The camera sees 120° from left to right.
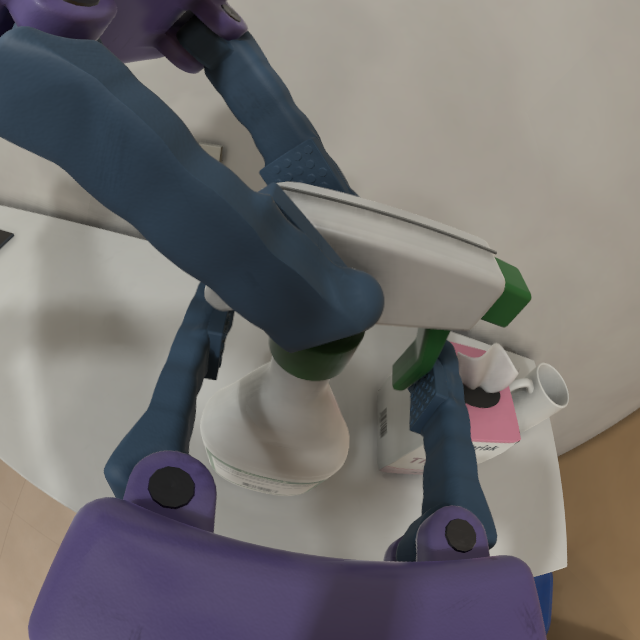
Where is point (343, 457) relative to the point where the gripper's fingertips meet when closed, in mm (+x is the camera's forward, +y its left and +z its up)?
(50, -11, -83)

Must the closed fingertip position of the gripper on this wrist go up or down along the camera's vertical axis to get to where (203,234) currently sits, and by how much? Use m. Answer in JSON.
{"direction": "up", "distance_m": 0.020}

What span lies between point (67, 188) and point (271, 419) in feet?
2.05

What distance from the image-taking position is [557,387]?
38.1 centimetres

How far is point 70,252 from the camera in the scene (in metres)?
0.41

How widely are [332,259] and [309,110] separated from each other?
1.123ft

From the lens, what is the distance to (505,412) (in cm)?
26.6

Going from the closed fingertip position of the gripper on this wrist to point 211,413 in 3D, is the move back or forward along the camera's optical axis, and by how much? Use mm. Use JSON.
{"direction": "forward", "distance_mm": 37}

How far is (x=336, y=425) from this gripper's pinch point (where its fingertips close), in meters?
0.06

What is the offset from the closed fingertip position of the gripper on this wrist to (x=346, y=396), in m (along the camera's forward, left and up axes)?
(0.245, -0.029, -0.091)

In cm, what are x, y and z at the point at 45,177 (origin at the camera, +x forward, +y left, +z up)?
(39.6, 55.8, 29.0)

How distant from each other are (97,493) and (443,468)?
329 mm

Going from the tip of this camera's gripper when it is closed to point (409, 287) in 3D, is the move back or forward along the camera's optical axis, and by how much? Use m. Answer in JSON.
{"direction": "back", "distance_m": 0.058}

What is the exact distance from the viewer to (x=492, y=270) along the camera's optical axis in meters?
0.07

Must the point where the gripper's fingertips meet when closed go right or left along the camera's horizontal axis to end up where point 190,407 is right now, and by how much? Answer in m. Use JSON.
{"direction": "left", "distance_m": 0.037}

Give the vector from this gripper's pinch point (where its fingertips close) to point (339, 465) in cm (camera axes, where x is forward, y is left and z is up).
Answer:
(5.1, -0.9, -9.0)

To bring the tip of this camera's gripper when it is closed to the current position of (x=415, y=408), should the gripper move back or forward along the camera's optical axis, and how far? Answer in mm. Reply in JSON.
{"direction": "back", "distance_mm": 20}

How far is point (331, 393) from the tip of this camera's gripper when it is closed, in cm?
3.8

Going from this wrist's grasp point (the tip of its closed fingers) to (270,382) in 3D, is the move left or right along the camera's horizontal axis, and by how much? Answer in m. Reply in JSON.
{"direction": "left", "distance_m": 0.026}

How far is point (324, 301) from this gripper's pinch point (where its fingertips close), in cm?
7.6
